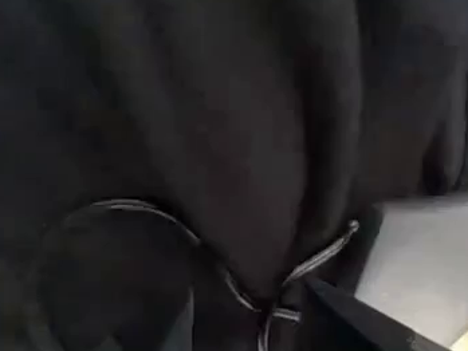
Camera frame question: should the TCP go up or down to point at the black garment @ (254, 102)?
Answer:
up
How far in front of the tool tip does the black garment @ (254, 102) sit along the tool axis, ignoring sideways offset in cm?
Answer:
3.8 centimeters
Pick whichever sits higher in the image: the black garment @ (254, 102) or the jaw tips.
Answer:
the black garment @ (254, 102)
